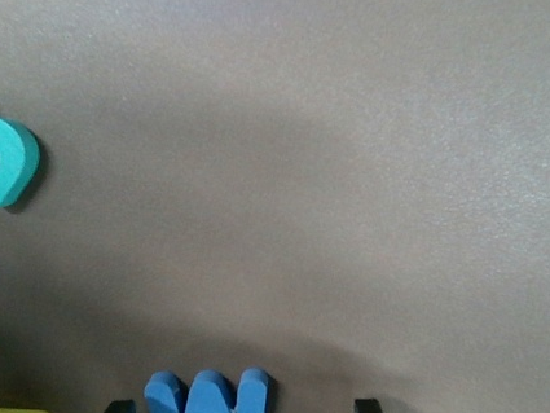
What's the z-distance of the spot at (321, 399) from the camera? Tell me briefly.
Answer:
15.8 centimetres from the camera.
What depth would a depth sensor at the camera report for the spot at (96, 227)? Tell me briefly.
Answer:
Depth: 15.7 centimetres.
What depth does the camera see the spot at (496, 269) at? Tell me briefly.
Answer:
Looks like 15.1 centimetres.
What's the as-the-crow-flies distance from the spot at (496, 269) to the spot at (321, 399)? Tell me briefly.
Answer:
~6.8 centimetres
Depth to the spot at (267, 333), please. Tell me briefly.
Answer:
15.7 centimetres, roughly.
